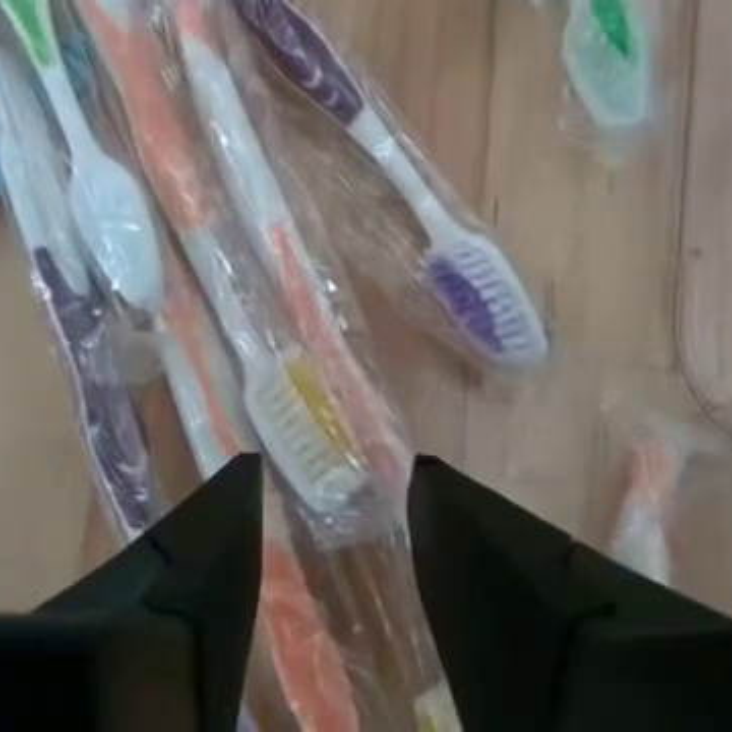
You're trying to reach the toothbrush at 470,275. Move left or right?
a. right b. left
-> a
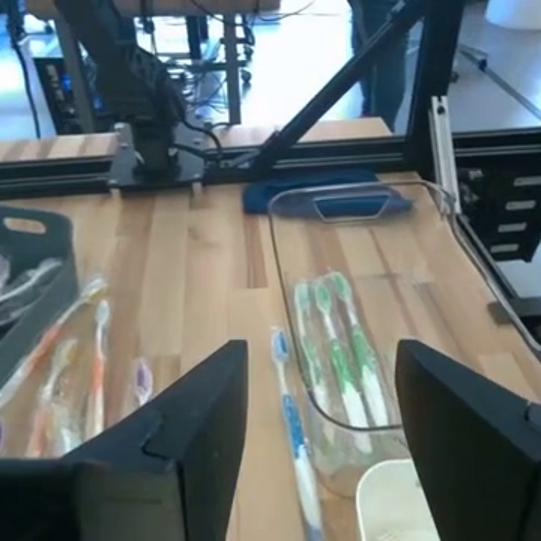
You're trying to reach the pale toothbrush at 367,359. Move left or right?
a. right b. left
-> a
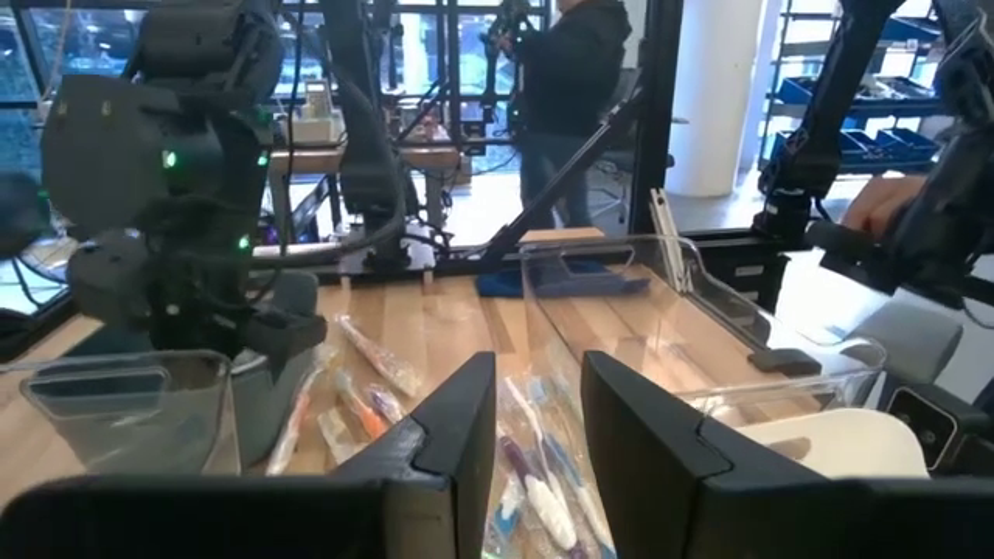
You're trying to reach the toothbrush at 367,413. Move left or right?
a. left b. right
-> a
